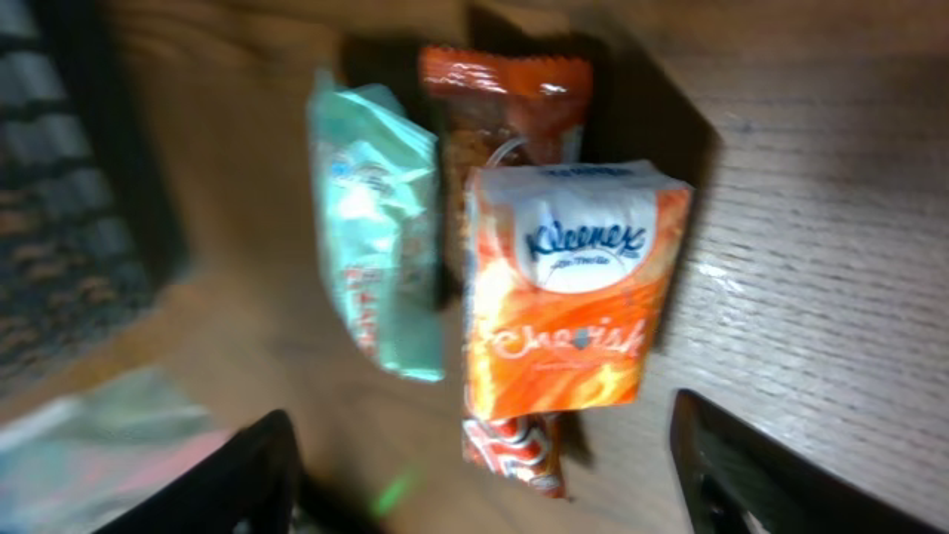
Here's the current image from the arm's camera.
Operator: Give the lateral move that would center the gripper on the teal packet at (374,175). Report lengths in meters. Just the number. Count right as positive.
Robot: -0.031
Operator: How much does the wrist need to advance for the fingertips to be even with the teal packet in meters? Just the number.
Robot: 0.078
Operator: Find how much the teal packet is above or below the end effector axis, per the wrist camera. Report lengths in meters. Just the number. Count down as positive.
Robot: -0.034
